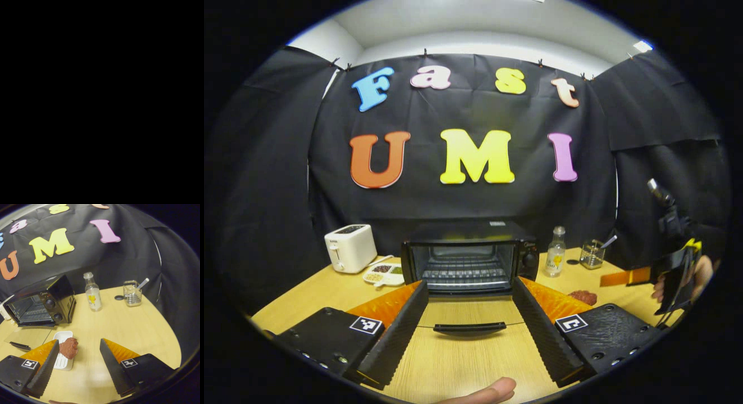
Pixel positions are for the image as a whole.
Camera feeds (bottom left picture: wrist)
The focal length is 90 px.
Distance between the oven at 43,300 and the small dark lid at 119,298 please
A rough figure will do. Reply in plain English. About 16 inches, straight-line.
Compute the depth of point 148,321 in camera coordinates. A rough figure will do. Reply in plain English. That's 13 inches.
Let me know the depth of the oven at 43,300. A rough figure will do. Reply in plain English. 11 inches from the camera.
How much distance separates the camera from the white ribbed tray at 62,364? A rough figure will do. Reply in plain English. 8 inches or so.
Depth reading at the small dark lid at 119,298? A rough figure will do. Reply in plain English. The depth is 21 inches.
camera to point 78,324 distance pls
A rough figure will do. Reply in plain English. 15 inches, roughly.
For this image, determine the depth of point 67,265. A rough figure will do. Reply in plain English. Roughly 23 inches.
Please determine how far apart point 55,353 and the white ribbed tray at 62,364 are. A rough figure will do. Reply in plain English. ~7 inches
